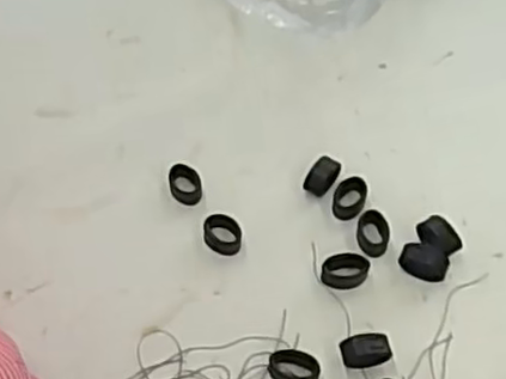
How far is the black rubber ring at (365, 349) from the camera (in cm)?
33.0
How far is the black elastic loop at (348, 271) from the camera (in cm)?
35.6
